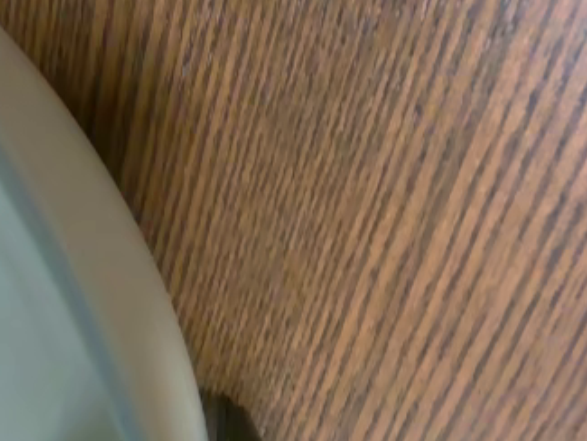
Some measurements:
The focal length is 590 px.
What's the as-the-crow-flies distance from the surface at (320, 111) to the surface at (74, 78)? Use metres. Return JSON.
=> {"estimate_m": 0.038}
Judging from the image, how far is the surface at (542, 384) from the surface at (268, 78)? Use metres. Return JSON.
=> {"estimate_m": 0.060}
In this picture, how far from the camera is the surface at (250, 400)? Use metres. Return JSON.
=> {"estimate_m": 0.099}
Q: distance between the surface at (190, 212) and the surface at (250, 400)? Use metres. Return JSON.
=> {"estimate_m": 0.034}
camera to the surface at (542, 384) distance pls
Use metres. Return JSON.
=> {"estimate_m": 0.093}
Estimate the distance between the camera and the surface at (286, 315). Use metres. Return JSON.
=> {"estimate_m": 0.094}
